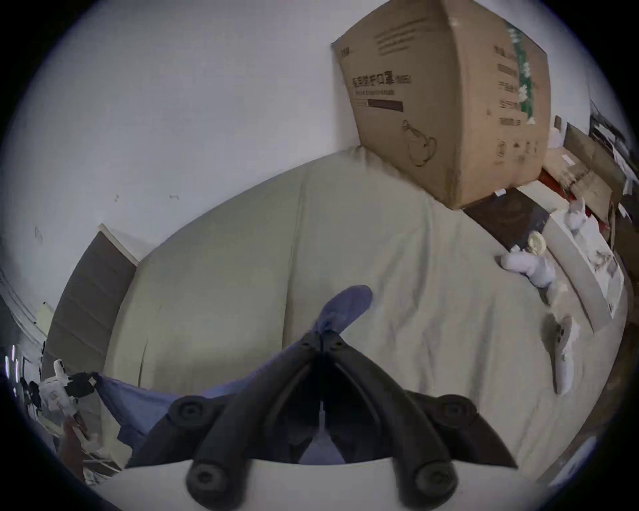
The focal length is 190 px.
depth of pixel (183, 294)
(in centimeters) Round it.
46 centimeters
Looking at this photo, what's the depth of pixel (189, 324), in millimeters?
372 millimeters
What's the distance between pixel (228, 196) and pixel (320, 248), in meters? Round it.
0.66 meters
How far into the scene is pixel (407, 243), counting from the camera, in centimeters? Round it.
34 centimeters
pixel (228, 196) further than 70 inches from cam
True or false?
false
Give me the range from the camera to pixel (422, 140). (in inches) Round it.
14 inches
